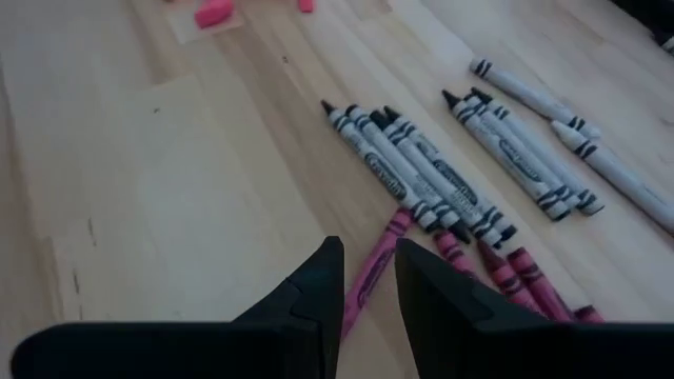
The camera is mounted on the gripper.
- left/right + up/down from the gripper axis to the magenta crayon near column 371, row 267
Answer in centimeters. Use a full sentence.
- The in-plane displacement from the gripper axis to the magenta crayon near column 371, row 267 amounts to 0.3 centimeters right and 2.9 centimeters down.
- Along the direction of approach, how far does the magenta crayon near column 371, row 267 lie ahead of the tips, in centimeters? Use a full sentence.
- Depth-wise, along the approach, the magenta crayon near column 371, row 267 lies in front of the fingers by 3.3 centimeters.
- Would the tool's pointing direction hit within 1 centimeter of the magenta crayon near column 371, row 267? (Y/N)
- N.
